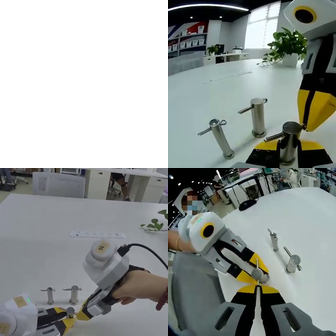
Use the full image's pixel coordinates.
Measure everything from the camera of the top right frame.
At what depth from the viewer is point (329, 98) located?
7.7 cm

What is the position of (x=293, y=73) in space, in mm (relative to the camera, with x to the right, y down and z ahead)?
(255, -67, 606)

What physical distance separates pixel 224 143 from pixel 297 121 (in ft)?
0.495

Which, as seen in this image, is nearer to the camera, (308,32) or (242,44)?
(308,32)

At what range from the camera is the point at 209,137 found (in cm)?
15.7

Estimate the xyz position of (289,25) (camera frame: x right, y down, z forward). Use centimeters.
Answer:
(92.5, -170.2, 247.1)

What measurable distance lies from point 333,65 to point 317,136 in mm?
133

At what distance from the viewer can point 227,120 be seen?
20.5 centimetres

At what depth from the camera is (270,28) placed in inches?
122.48

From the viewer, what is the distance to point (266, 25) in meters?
3.228

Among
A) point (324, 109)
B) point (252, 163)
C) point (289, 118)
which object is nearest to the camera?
point (252, 163)

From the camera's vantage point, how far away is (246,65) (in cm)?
84.1

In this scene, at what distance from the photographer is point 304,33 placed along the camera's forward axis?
0.378 feet

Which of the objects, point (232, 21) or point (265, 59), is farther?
point (232, 21)

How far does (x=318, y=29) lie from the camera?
3.67 inches

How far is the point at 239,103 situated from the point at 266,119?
0.093m

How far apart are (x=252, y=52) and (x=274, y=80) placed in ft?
12.104
